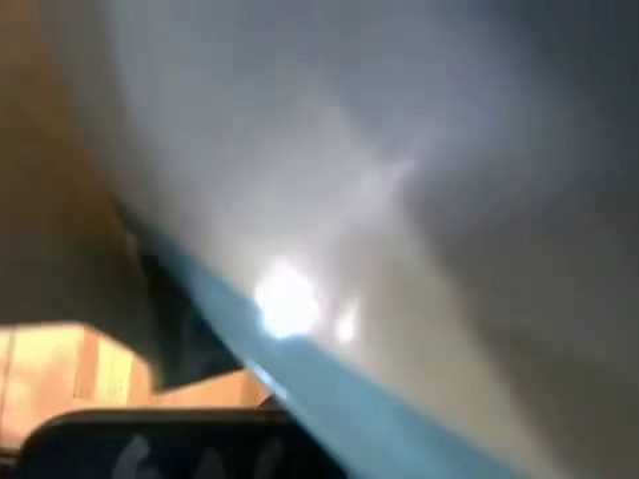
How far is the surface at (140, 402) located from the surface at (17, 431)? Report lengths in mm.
approx. 103 millimeters
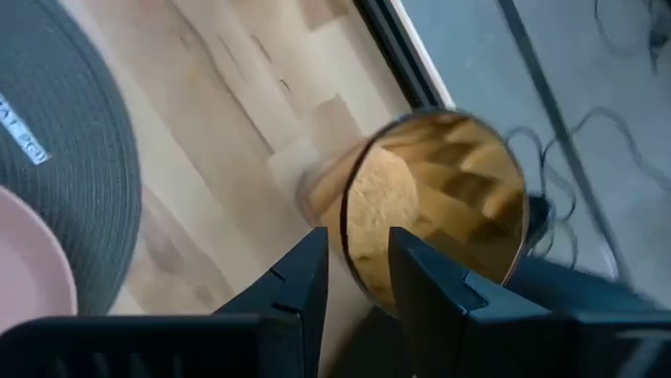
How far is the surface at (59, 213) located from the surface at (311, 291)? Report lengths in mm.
approx. 252 millimeters
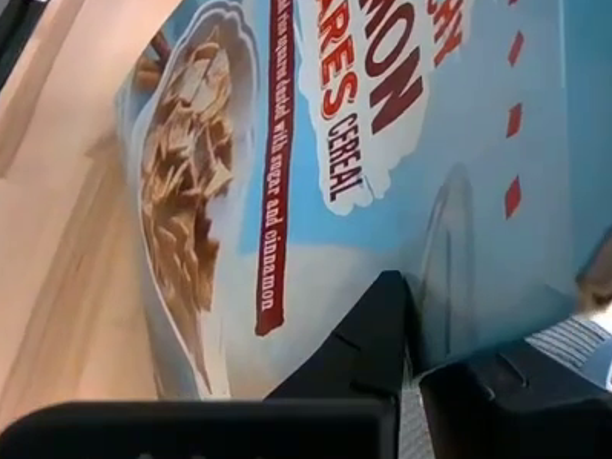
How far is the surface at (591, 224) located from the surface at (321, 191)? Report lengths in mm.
approx. 73 millimeters
